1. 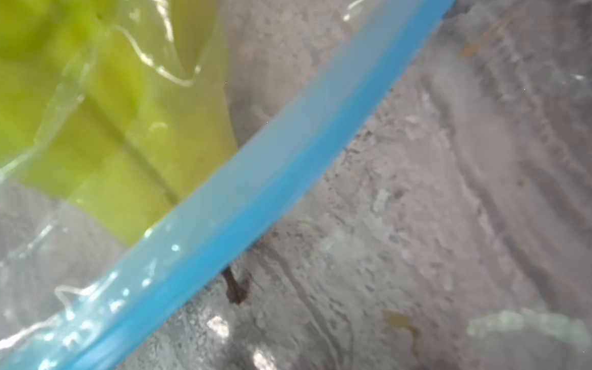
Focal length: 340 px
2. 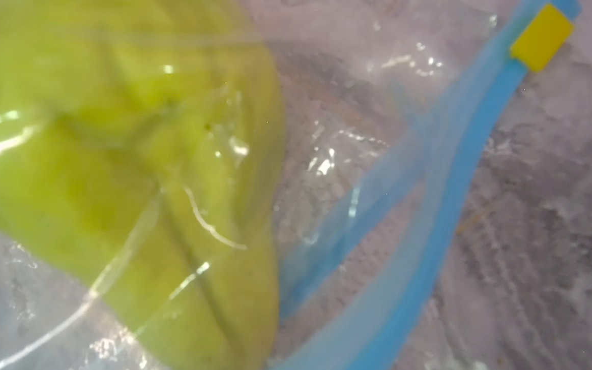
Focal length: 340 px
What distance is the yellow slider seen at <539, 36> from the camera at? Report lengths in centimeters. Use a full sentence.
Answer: Seen from the camera, the yellow slider seen at <539, 36> lies at a depth of 10.5 centimeters.
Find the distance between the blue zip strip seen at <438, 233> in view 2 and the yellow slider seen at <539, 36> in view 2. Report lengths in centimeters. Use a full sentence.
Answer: The segment joining the blue zip strip seen at <438, 233> in view 2 and the yellow slider seen at <539, 36> in view 2 has a length of 5.3 centimeters.
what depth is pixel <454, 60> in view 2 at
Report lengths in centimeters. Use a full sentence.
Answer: The distance between the lens and pixel <454, 60> in view 2 is 11.1 centimeters.
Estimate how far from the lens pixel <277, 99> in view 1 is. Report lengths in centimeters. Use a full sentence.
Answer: Pixel <277, 99> in view 1 sits 10.5 centimeters from the camera.
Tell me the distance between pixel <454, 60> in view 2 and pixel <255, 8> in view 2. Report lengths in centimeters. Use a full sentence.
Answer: The straight-line distance between pixel <454, 60> in view 2 and pixel <255, 8> in view 2 is 6.3 centimeters.
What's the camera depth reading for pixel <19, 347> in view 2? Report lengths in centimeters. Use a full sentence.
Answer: Pixel <19, 347> in view 2 has a depth from the camera of 10.6 centimeters.
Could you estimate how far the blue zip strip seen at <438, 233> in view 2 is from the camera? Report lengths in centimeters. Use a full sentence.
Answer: The depth of the blue zip strip seen at <438, 233> in view 2 is 10.4 centimeters.
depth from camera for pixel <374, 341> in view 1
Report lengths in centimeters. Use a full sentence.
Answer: Along the camera's viewing axis, pixel <374, 341> in view 1 is 9.6 centimeters out.
